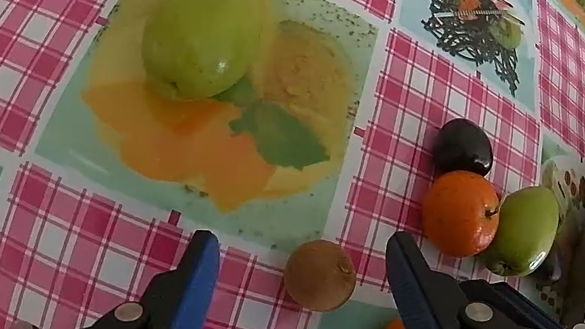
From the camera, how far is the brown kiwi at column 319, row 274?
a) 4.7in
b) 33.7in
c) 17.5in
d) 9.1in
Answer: a) 4.7in
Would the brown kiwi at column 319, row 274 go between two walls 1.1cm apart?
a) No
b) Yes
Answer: a) No
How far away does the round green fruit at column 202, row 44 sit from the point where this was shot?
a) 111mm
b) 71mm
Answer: a) 111mm
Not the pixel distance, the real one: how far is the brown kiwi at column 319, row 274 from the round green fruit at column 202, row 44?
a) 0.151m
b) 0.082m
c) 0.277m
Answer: b) 0.082m
